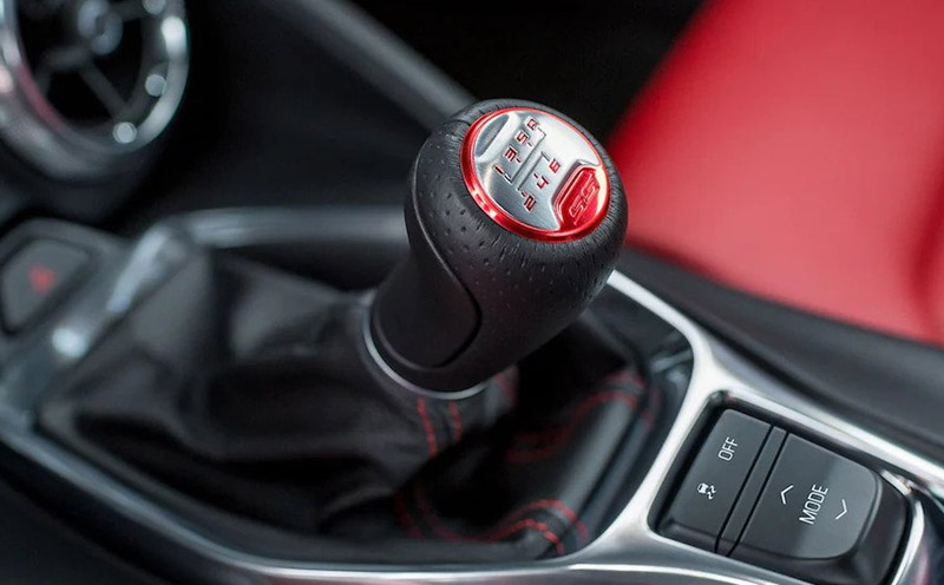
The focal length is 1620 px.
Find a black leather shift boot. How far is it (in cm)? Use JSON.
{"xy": [347, 429], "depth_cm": 47.0}
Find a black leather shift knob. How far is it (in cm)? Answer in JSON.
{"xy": [498, 244], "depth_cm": 37.6}
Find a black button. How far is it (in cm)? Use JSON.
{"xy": [715, 480], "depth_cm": 44.3}
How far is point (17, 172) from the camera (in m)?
0.513
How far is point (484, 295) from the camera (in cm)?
39.1
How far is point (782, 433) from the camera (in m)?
0.452
